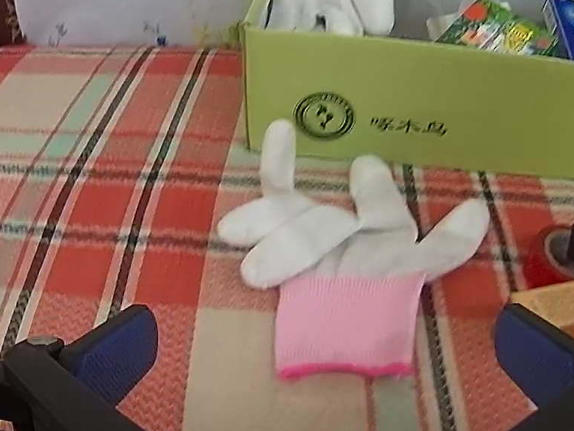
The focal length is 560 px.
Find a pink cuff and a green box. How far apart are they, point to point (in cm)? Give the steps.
Pink cuff: at (346, 324), depth: about 25.1 cm
Green box: at (405, 101), depth: about 32.1 cm
Gap in the image plane: about 11.7 cm
Depth gap = 32.1 - 25.1 = 7.0 cm
Straight-line distance = sqrt(gap in the image plane^2 + depth gap^2) = sqrt(11.7^2 + 7.0^2) = 13.6 cm
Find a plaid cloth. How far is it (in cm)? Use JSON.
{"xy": [10, 196], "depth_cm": 30.2}
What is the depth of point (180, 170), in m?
0.332
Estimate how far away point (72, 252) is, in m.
0.278
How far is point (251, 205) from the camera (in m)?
0.281
